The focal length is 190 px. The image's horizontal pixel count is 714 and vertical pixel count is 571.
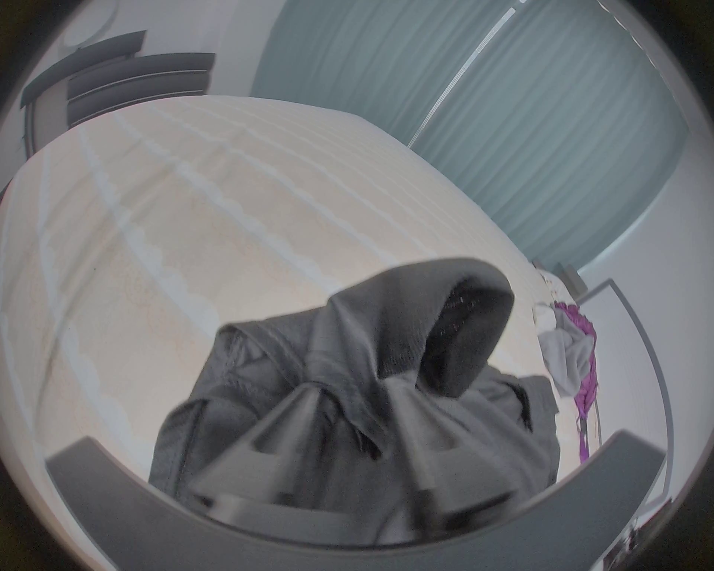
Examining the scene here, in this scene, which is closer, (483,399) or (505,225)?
(483,399)

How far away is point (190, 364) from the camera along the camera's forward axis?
0.247 feet

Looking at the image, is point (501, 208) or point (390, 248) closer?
point (390, 248)

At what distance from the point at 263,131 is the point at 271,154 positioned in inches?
3.88

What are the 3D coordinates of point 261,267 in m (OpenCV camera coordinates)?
(-0.066, -0.013, 0.126)

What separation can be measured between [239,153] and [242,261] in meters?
0.17

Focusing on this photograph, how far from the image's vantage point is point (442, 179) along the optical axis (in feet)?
2.66

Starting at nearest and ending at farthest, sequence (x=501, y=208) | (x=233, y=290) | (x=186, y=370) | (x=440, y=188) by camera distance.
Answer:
(x=186, y=370) → (x=233, y=290) → (x=440, y=188) → (x=501, y=208)

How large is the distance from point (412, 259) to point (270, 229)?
15.8cm

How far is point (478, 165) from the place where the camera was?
103.4 cm

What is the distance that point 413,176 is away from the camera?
0.49 meters

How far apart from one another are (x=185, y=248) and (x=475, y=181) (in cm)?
153.4

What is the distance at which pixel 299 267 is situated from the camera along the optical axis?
0.14m

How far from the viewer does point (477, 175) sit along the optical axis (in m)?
1.07

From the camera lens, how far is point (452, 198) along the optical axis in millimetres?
605

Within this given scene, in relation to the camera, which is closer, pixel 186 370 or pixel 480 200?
pixel 186 370

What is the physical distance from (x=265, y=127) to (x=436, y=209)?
384 millimetres

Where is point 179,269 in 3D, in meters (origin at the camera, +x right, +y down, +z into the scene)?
(-0.112, -0.010, 0.095)

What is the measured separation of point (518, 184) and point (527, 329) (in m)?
1.25

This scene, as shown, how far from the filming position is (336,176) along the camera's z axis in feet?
0.83

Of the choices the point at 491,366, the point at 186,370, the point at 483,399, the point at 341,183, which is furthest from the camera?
the point at 341,183

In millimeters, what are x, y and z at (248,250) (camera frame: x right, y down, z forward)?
(-78, -25, 127)

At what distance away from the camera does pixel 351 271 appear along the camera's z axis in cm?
16.5
